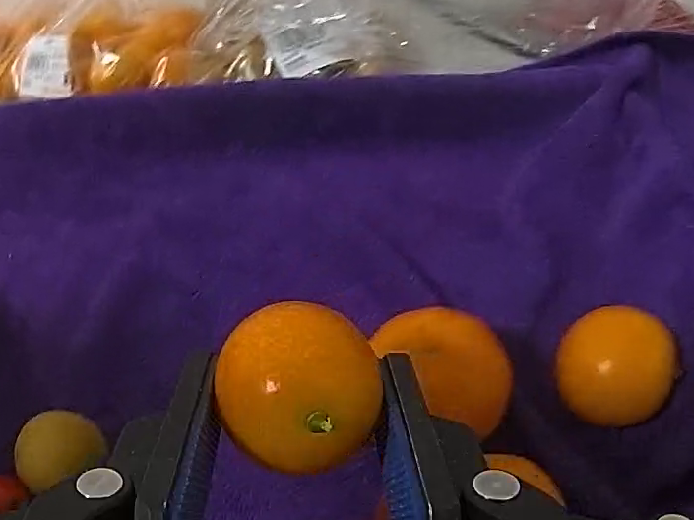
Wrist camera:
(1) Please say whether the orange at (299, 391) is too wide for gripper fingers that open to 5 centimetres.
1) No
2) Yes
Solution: 1
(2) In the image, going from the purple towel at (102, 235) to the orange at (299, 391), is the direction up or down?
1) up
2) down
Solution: 2
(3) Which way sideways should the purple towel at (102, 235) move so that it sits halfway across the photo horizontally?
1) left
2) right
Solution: 2
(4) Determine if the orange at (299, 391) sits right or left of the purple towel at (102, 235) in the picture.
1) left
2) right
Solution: 2
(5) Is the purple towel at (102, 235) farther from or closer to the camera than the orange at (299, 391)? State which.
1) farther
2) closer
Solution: 1
